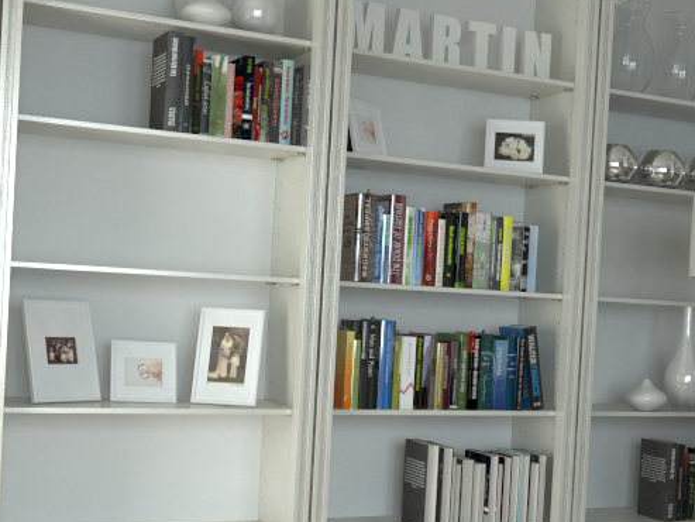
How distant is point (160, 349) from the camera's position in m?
3.97

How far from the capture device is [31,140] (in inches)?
155

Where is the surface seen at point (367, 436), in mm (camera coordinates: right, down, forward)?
(69, 614, 4366)

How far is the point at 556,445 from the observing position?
168 inches

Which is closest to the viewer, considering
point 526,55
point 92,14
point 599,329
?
point 92,14

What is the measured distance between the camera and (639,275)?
15.8 ft

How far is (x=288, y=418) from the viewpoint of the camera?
4.00 m

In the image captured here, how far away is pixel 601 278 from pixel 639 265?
0.19 meters

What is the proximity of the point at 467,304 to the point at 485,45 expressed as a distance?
0.92 meters

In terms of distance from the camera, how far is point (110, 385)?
388cm

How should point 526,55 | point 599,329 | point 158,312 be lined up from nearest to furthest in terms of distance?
1. point 158,312
2. point 526,55
3. point 599,329

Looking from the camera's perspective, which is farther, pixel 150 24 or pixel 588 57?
pixel 588 57

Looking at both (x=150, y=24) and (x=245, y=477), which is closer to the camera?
(x=150, y=24)

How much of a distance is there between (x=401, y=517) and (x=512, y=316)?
0.84m

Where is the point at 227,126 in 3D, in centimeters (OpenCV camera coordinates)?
(-36, -40, 384)

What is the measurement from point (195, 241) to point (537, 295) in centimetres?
116

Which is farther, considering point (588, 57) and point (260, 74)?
point (588, 57)

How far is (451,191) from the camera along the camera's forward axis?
4.50 metres

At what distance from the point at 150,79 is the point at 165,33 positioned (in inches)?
12.4

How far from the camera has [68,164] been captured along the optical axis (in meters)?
3.98

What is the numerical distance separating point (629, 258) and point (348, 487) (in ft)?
4.70

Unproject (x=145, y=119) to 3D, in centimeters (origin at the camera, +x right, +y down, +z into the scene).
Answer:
(-63, -45, 407)

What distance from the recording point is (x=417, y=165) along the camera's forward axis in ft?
13.5
